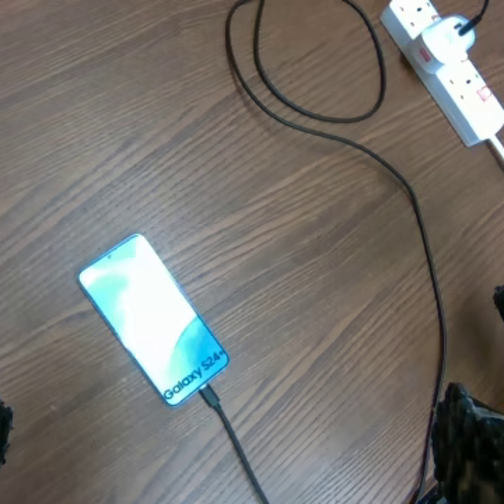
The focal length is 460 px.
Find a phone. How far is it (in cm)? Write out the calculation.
Location: (128, 282)
Edge pixels: (106, 252), (201, 386)
Span in pixels = sqrt((201 - 106)**2 + (386 - 252)**2) = 164 px
Physical span ~ 15.8 cm
Distance from the camera = focal length * physical span / span in pixels = 460 * 15.8 / 164 = 44.3 cm
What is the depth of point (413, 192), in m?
0.55
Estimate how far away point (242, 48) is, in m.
0.52
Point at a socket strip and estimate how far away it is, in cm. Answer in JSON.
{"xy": [466, 100], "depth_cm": 55.7}
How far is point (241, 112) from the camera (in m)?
0.51
